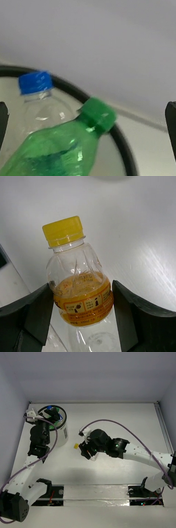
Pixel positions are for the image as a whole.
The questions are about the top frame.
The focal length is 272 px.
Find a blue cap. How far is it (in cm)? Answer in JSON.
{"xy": [36, 84], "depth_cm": 25.3}
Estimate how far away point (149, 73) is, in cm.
64.4
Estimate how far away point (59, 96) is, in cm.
28.5
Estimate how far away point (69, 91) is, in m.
0.29
